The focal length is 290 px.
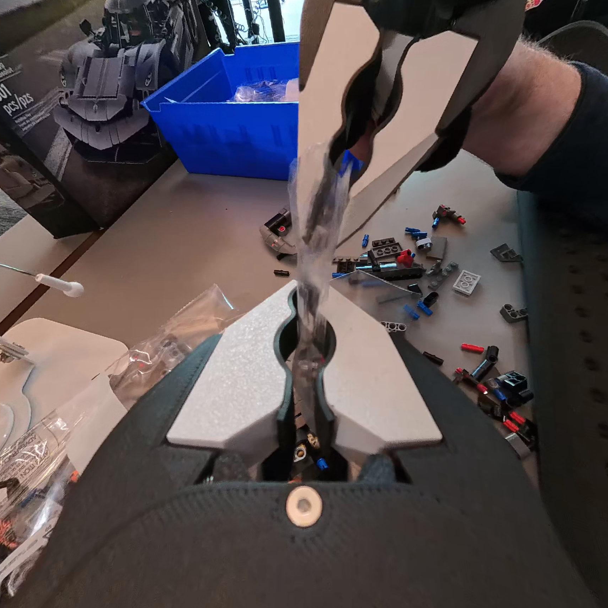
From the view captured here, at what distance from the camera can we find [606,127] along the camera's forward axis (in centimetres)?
20.5

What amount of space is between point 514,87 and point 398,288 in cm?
16.0

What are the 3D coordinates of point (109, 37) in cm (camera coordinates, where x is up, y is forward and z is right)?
(33.4, 36.7, -24.3)

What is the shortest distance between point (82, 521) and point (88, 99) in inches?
18.85

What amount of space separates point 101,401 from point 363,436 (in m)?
0.215

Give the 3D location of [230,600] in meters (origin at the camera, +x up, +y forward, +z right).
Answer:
(-0.041, 0.039, -0.010)

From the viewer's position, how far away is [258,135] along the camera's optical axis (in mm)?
362

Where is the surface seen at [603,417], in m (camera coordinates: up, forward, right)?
(-0.070, 0.171, 0.183)

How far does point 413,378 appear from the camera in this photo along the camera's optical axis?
0.078 m

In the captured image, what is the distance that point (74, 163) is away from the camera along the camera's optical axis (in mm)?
359

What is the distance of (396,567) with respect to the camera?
42 millimetres

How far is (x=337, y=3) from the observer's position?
0.416 ft

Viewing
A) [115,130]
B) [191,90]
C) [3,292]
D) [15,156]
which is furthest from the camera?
[191,90]

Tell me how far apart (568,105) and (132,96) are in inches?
19.61

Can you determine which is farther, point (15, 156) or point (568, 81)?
point (15, 156)

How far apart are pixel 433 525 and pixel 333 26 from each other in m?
0.177

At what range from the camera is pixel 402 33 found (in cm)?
13.8

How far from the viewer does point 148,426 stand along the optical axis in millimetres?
66

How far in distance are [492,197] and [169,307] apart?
384 mm

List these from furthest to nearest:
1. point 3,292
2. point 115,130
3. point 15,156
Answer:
point 115,130 → point 3,292 → point 15,156

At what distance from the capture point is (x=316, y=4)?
128 mm

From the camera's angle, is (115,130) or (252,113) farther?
(115,130)

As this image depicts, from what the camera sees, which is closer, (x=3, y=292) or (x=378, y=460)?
(x=378, y=460)
